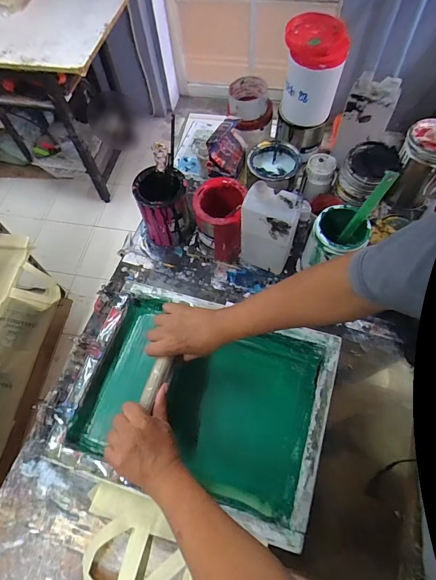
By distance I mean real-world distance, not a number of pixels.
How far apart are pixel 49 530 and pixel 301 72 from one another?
2.998 feet

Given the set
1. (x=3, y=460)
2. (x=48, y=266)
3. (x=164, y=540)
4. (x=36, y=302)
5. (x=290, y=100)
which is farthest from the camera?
(x=48, y=266)

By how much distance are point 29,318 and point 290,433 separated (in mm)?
1411

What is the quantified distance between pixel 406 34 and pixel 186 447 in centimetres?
207.9

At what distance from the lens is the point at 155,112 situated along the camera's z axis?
2.087 metres

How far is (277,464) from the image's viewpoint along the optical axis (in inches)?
23.69

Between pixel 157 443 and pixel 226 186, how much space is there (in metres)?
0.474

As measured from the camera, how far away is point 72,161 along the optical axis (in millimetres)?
1697

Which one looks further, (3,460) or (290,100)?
(3,460)

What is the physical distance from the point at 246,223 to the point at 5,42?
4.596 feet

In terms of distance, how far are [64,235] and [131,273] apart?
112.9cm

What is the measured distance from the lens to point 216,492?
586mm

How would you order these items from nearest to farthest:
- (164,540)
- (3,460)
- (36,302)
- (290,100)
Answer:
(164,540)
(290,100)
(36,302)
(3,460)

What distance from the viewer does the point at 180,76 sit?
2289 mm

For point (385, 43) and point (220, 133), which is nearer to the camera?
point (220, 133)

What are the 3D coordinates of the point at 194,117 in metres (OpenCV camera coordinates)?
(-0.152, -1.132, 2.246)

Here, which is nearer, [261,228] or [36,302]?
[261,228]

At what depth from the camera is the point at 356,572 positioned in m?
0.738

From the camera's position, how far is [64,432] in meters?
0.598

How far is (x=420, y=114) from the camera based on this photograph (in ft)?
6.997

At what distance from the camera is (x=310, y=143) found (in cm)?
76.7

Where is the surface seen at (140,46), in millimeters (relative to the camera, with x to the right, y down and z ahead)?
(-386, -1222, 1714)

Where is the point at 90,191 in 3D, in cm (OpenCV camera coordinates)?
(-67.6, -52.3, 181.9)
